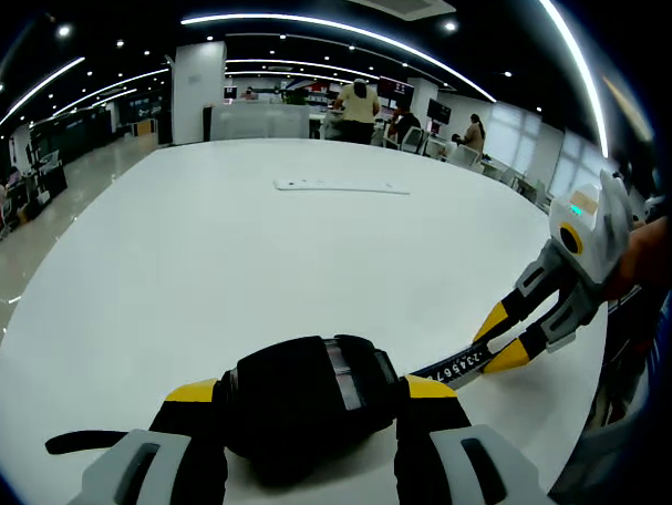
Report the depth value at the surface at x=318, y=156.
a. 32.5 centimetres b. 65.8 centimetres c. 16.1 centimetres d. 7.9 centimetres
b
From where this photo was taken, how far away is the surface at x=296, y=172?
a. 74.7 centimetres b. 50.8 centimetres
b
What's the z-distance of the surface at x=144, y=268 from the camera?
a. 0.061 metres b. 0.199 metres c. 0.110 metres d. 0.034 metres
b
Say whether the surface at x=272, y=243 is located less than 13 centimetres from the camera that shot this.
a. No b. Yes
a
